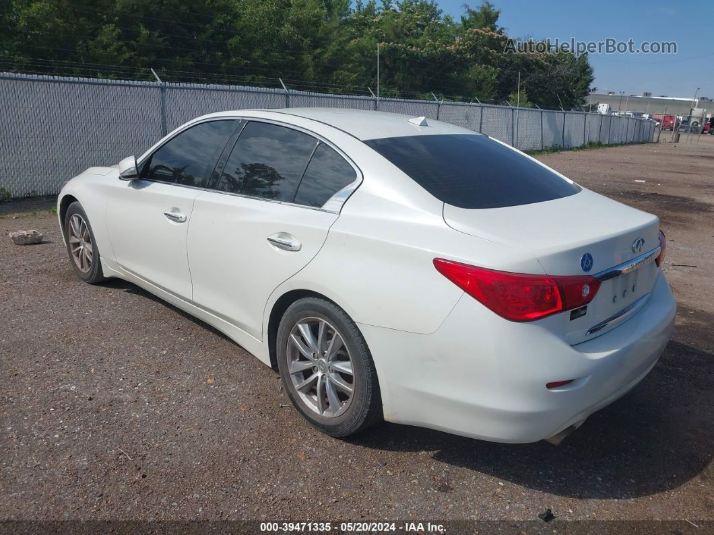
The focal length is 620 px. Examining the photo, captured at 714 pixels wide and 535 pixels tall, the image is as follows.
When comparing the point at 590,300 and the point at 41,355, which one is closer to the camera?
the point at 590,300

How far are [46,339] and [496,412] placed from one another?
3.22 metres

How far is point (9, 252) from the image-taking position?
667cm

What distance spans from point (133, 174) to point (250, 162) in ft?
4.13

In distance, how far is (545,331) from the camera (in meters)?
2.54

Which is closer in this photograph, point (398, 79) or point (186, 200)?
point (186, 200)

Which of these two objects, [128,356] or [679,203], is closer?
[128,356]

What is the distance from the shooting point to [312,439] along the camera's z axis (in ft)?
10.5

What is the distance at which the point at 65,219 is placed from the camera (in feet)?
18.1

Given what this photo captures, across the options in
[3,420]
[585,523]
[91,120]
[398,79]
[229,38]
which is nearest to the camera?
[585,523]

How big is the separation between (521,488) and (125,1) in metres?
20.3

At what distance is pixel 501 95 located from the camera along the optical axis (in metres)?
45.4

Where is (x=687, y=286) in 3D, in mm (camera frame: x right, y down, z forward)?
(3304, 189, 6184)

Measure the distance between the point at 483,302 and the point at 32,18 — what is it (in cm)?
1881

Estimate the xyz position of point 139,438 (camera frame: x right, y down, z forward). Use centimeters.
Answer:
(-111, 87, 315)

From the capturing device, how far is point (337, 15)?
1607 inches

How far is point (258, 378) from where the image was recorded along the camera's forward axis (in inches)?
153

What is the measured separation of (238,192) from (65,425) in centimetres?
159

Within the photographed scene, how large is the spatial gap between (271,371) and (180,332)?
3.00ft

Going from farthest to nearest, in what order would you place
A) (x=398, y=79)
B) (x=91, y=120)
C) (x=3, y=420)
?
(x=398, y=79)
(x=91, y=120)
(x=3, y=420)

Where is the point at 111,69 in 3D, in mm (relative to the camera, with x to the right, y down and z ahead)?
(-7570, -6105, 19063)

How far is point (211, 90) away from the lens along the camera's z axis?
12.5m

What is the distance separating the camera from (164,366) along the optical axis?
3961mm
